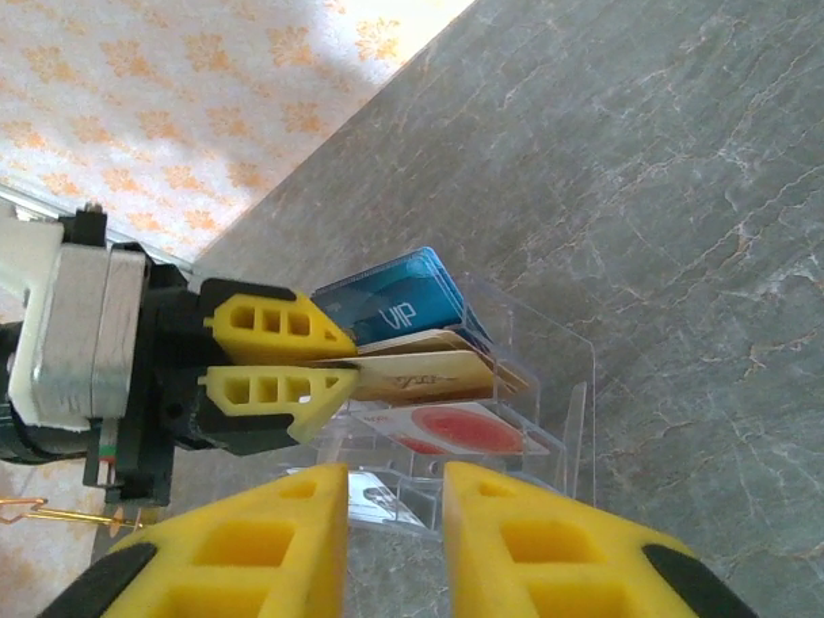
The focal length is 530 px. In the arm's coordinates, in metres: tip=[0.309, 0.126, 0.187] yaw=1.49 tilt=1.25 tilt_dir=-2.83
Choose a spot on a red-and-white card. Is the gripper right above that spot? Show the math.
Red-and-white card: pixel (465, 433)
Going straight down, the gripper lands at: (764, 572)
Gap right in the image ≈ -0.087 m
Gap up in the image ≈ 0.061 m
Image right, in the arm's axes = (cos(yaw), sin(yaw)) = (cos(1.49), sin(1.49)) = (0.081, 0.997)
Image up, in the arm's axes = (-sin(yaw), cos(yaw)) = (-0.997, 0.081)
Move = gap right × image right + gap up × image up = -0.087 × (0.081, 0.997) + 0.061 × (-0.997, 0.081) = (-0.068, -0.082) m
Target = tip + move = (0.309, 0.126) + (-0.068, -0.082) = (0.241, 0.044) m
Distance to move = √((-0.068)² + (-0.082)²) = 0.107 m
Lined up (within 0.02 m)? 0.107 ≥ 0.02, so no
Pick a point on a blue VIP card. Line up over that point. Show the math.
Blue VIP card: pixel (397, 308)
Going straight down, the gripper lands at: (764, 572)
Gap right in the image ≈ -0.080 m
Gap up in the image ≈ 0.107 m
Image right, in the arm's axes = (cos(yaw), sin(yaw)) = (cos(1.49), sin(1.49)) = (0.081, 0.997)
Image up, in the arm's axes = (-sin(yaw), cos(yaw)) = (-0.997, 0.081)
Move = gap right × image right + gap up × image up = -0.080 × (0.081, 0.997) + 0.107 × (-0.997, 0.081) = (-0.113, -0.071) m
Target = tip + move = (0.309, 0.126) + (-0.113, -0.071) = (0.196, 0.055) m
Distance to move = √((-0.113)² + (-0.071)²) = 0.133 m
Lined up to begin with (within 0.02 m)? 0.133 ≥ 0.02, so no
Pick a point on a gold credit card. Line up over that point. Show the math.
Gold credit card: pixel (424, 372)
Going straight down, the gripper lands at: (764, 572)
Gap right in the image ≈ -0.073 m
Gap up in the image ≈ 0.074 m
Image right, in the arm's axes = (cos(yaw), sin(yaw)) = (cos(1.49), sin(1.49)) = (0.081, 0.997)
Image up, in the arm's axes = (-sin(yaw), cos(yaw)) = (-0.997, 0.081)
Move = gap right × image right + gap up × image up = -0.073 × (0.081, 0.997) + 0.074 × (-0.997, 0.081) = (-0.080, -0.067) m
Target = tip + move = (0.309, 0.126) + (-0.080, -0.067) = (0.229, 0.059) m
Distance to move = √((-0.080)² + (-0.067)²) = 0.104 m
Lined up to begin with (within 0.02 m)? 0.104 ≥ 0.02, so no
